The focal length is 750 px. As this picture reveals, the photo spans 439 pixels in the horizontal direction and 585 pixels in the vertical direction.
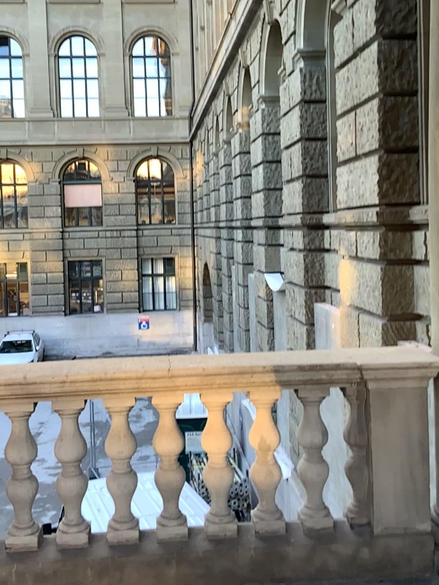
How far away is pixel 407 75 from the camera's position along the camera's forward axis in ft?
11.7

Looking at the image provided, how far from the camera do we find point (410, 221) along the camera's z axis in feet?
12.0

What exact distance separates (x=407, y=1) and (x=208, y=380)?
2023 mm

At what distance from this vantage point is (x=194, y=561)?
3480mm

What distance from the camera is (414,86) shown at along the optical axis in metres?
3.54

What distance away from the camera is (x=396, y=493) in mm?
3544

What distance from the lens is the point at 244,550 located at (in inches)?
138

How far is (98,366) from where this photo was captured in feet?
11.1

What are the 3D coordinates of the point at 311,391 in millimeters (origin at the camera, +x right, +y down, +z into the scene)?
(422, 450, 3508)

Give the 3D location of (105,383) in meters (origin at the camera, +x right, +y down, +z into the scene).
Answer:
(-0.51, 0.41, 3.38)

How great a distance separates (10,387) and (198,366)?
0.83m

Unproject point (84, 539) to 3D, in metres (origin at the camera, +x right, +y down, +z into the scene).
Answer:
(-0.61, 1.11, 3.48)

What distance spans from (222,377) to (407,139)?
1443 mm

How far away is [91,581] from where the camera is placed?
3.39 m

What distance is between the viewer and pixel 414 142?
358 centimetres
